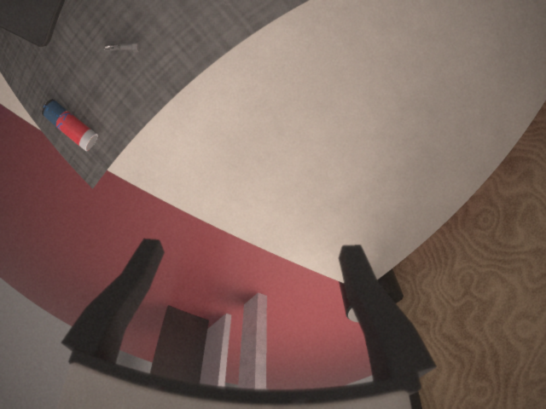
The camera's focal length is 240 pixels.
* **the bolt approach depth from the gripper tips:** 10.3 centimeters.
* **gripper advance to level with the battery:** 9.2 centimeters.
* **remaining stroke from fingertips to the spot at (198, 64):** 11.0 centimeters.
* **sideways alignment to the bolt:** Left by 10.1 centimeters.
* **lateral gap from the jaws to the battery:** Left by 16.8 centimeters.
